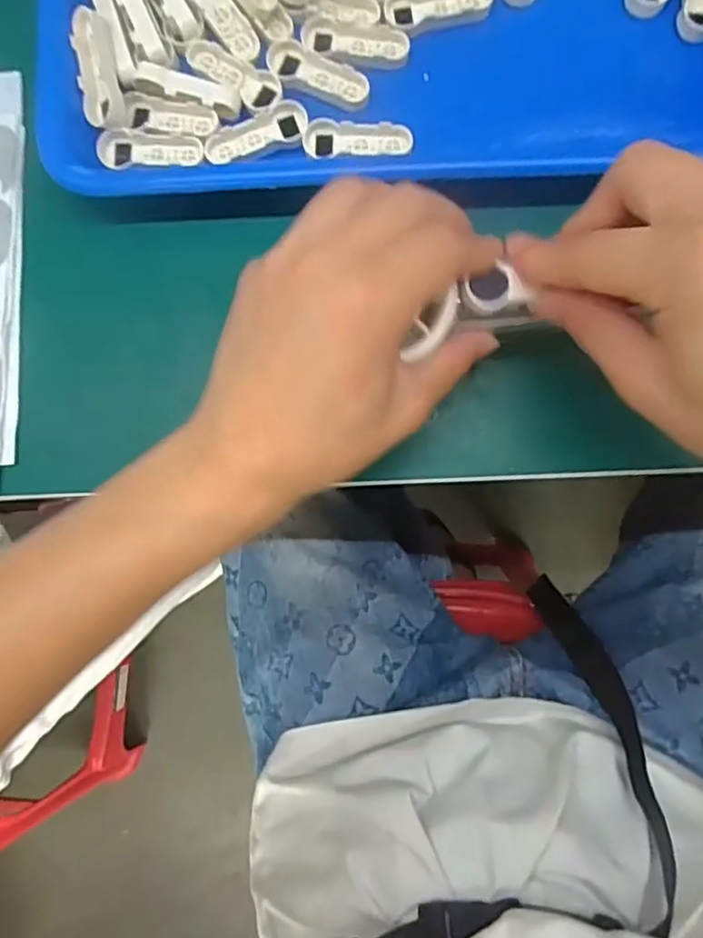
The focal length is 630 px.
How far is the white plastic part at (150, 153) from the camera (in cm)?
29.9
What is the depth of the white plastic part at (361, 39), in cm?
29.7
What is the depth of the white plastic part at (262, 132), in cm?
29.7
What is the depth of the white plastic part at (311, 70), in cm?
29.7
